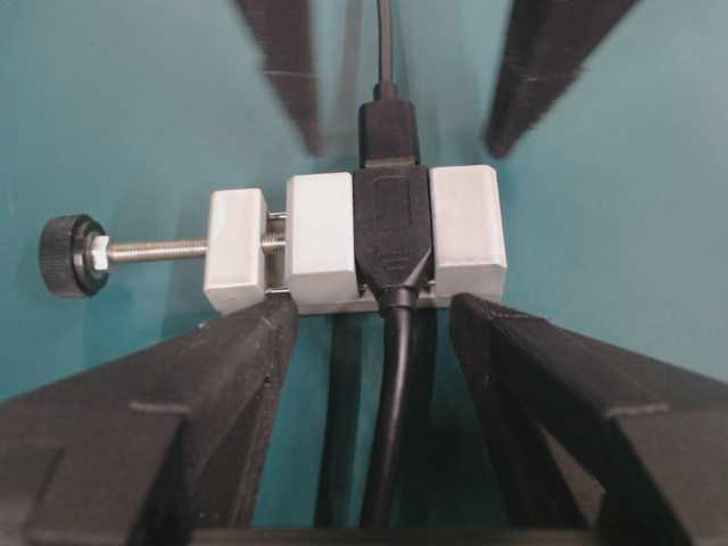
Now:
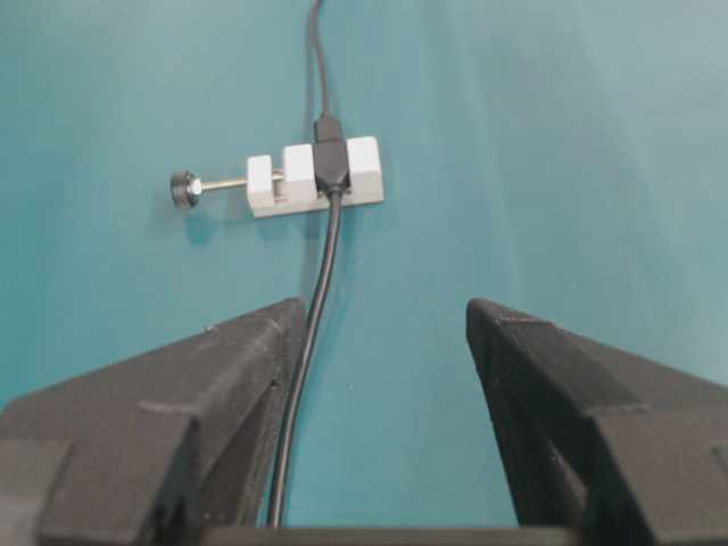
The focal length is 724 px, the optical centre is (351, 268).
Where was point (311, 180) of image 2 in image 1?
[346, 269]
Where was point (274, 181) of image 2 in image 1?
[267, 254]
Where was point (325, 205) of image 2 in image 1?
[375, 309]
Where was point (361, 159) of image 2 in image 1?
[460, 224]
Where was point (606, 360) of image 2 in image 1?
on the gripper
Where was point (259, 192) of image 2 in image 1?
[232, 287]
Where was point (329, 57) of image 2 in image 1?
out of view
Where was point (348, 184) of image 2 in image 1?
[429, 278]
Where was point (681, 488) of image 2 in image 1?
on the gripper
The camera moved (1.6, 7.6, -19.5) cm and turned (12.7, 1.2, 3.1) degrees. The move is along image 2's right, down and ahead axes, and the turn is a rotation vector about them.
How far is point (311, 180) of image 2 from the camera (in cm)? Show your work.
Same point in image 1: (346, 269)
Lens distortion: small
Corrected for the turn = (346, 269) rotated by (-12.7, -1.2, -3.1) degrees = (335, 433)
Disparity in y = 433 - 180 = 253 px
Pixels from centre = 433 - 268 = 165 px
Depth = (focal length * move down - pixels from centre * move ahead) / disparity = (724 * 7.6 - 165 * (-19.5)) / 253 = (5502.4 - (-3217.5)) / 253 = 8719.9 / 253 = 34.5 cm
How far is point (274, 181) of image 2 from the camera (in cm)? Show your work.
Same point in image 1: (267, 254)
Lens distortion: small
Corrected for the turn = (267, 254) rotated by (-12.7, -1.2, -3.1) degrees = (253, 422)
Disparity in y = 422 - 181 = 241 px
Pixels from centre = 422 - 268 = 154 px
Depth = (focal length * move down - pixels from centre * move ahead) / disparity = (724 * 7.6 - 154 * (-19.5)) / 241 = (5502.4 - (-3003)) / 241 = 8505.4 / 241 = 35.3 cm
